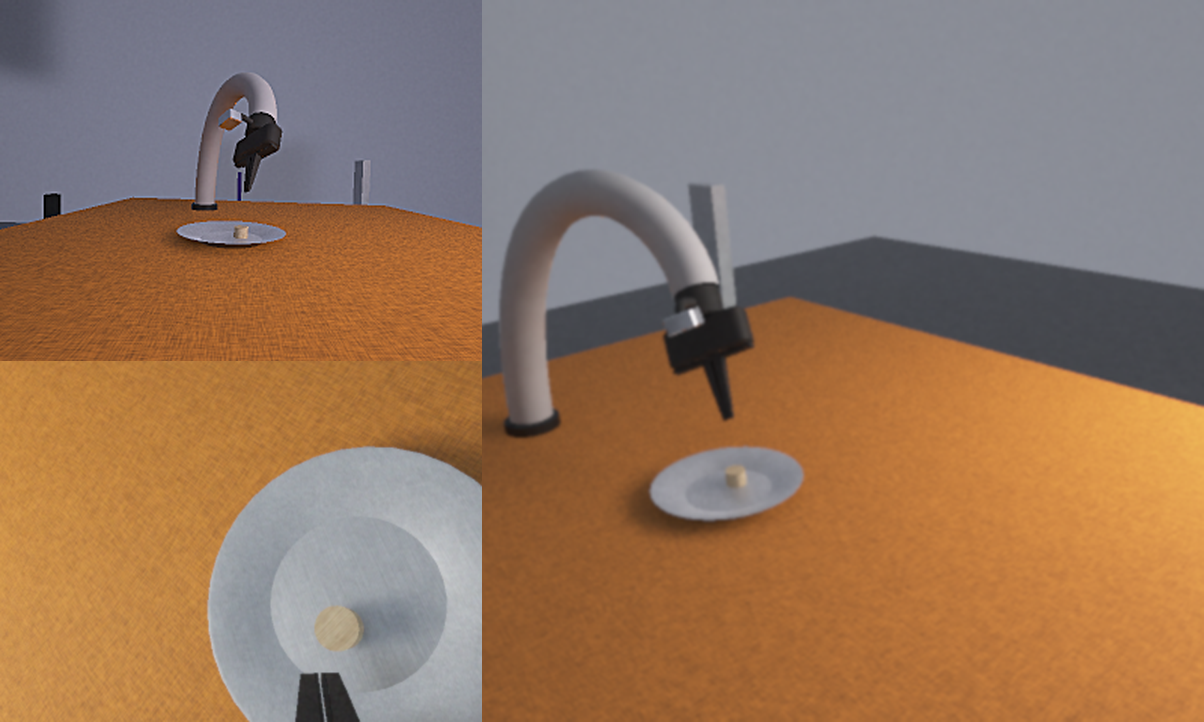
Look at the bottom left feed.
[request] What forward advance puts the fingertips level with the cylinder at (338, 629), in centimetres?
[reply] 6.7 centimetres
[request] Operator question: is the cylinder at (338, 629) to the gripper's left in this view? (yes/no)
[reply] no
